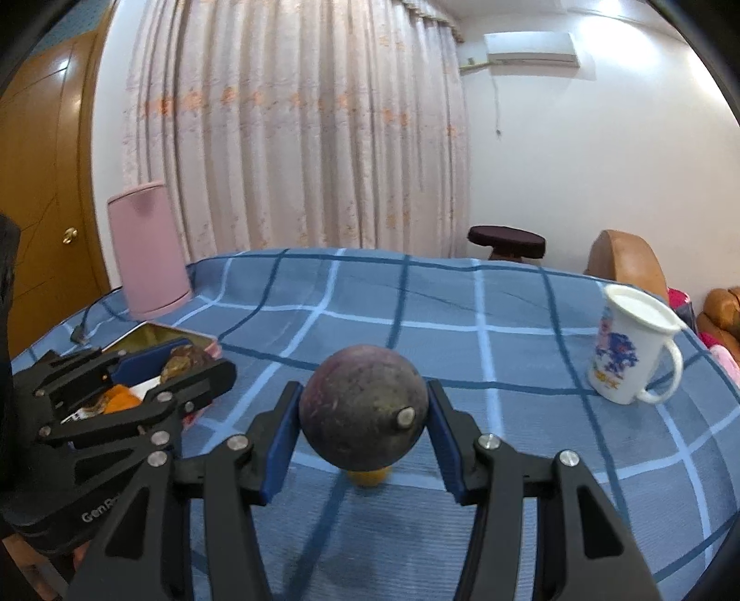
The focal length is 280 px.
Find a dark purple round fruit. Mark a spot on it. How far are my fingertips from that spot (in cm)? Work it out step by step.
Where the fingertips would meet: pixel (363, 394), depth: about 12.9 cm
Dark purple round fruit: pixel (363, 405), depth: about 8.8 cm
Forward = object depth - fingertip depth = 8.8 - 12.9 = -4.1 cm
Right of the fingertips: about 0.0 cm
Down from the fingertips: about -0.8 cm
Straight-line distance = sqrt(forward^2 + right^2 + down^2) = sqrt((-4.1)^2 + 0.0^2 + (-0.8)^2) = 4.2 cm
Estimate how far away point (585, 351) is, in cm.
26.0
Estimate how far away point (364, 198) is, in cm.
147.0
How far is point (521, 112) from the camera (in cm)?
161.5
